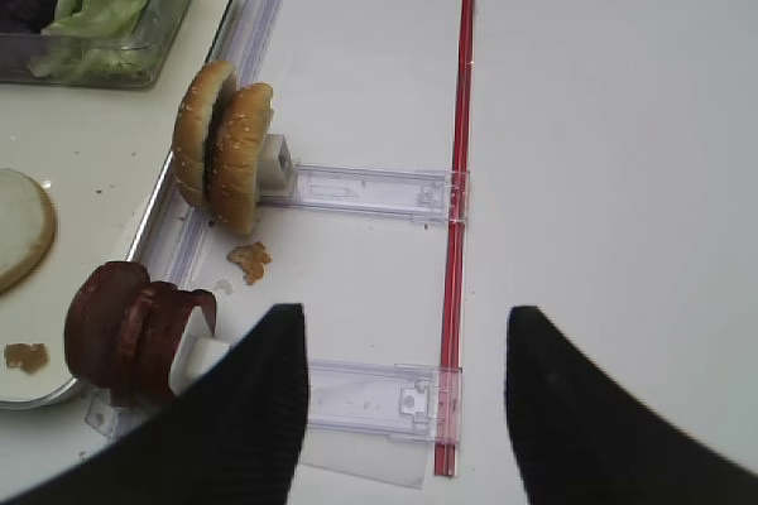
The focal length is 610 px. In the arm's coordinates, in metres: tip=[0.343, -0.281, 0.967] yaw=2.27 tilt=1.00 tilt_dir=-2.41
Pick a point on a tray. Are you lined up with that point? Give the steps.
Tray: pixel (94, 144)
Where the gripper would land if it went straight down: (423, 498)
Gap right in the image ≈ -0.222 m
Gap up in the image ≈ 0.216 m
Image right, in the arm's axes = (cos(yaw), sin(yaw)) = (cos(2.27), sin(2.27)) = (-0.644, 0.765)
Image up, in the arm's axes = (-sin(yaw), cos(yaw)) = (-0.765, -0.644)
Move = gap right × image right + gap up × image up = -0.222 × (-0.644, 0.765) + 0.216 × (-0.765, -0.644) = (-0.022, -0.309) m
New position = tip + move = (0.343, -0.281) + (-0.022, -0.309) = (0.321, -0.590) m
Length of the move = √((-0.022)² + (-0.309)²) = 0.310 m
Lined up (within 0.02 m)? 0.310 ≥ 0.02, so no
